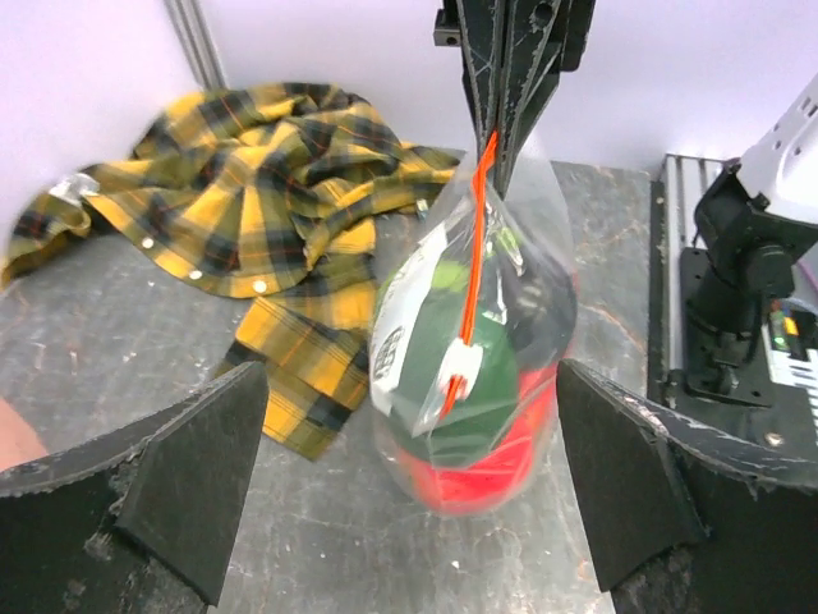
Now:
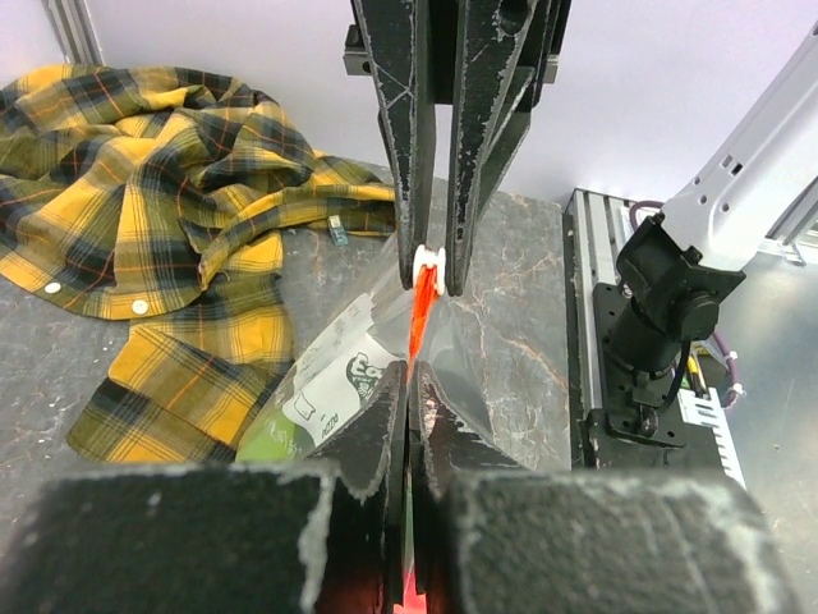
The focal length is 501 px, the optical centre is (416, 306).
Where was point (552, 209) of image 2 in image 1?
[640, 177]
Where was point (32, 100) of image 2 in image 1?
[177, 125]
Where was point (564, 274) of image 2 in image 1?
[649, 241]
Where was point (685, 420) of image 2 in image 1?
[775, 380]
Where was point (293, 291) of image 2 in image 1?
[385, 268]
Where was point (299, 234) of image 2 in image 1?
[391, 219]
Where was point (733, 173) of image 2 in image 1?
[808, 115]
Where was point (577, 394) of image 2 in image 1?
[657, 357]
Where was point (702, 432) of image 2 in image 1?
[794, 393]
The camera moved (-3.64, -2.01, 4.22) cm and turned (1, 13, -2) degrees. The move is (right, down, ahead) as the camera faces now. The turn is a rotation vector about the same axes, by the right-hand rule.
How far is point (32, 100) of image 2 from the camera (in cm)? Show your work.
Same point in image 1: (177, 125)
Lens distortion: small
Without the rotation = (177, 125) rotated by (-1, -13, 2) degrees = (28, 97)
Shift in x = 28 − 32 = -4 px, too small to triangulate
Estimated depth ≈ 59.4 cm
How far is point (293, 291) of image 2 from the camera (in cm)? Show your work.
Same point in image 1: (385, 268)
Lens distortion: small
Without the rotation = (385, 268) rotated by (-1, -13, 2) degrees = (269, 272)
Shift in x = 269 − 293 = -24 px
Pixels from centre = 269 − 416 = -147 px
Depth = (focal length × move right − pixels from centre × move ahead) / shift = (501 × (-3.64) − (-147) × 4.22) / (-24) = (-1823.64 − (-620.34)) / (-24) = -1203.3 / (-24) = 50.1 cm
